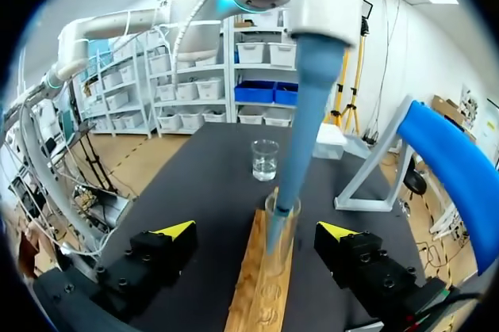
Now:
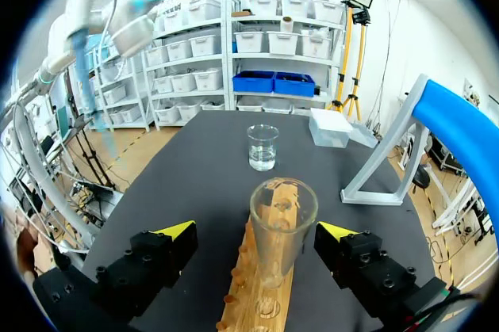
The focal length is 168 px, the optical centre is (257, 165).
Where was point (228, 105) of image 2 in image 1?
[230, 115]
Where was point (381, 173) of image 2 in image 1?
[373, 182]
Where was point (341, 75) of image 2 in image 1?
[340, 86]
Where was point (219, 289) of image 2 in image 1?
[224, 286]
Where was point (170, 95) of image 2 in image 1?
[172, 103]
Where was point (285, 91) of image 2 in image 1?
[285, 101]
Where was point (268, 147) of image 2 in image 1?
[270, 160]
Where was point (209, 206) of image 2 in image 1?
[217, 211]
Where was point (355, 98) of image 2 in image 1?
[353, 108]
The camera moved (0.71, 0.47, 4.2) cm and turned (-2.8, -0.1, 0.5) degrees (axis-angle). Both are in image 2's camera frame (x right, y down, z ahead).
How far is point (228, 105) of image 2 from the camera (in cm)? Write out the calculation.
Match in image 1: (230, 115)
Lens distortion: small
Corrected for the turn = (230, 115) rotated by (2.8, 0.1, -0.5) degrees = (229, 106)
Shift in x = 229 − 228 = 1 px, too small to triangulate
Depth ≈ 180.8 cm
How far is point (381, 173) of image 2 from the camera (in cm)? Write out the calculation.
Match in image 1: (373, 182)
Lens distortion: too large to triangulate
Depth ≈ 35.4 cm
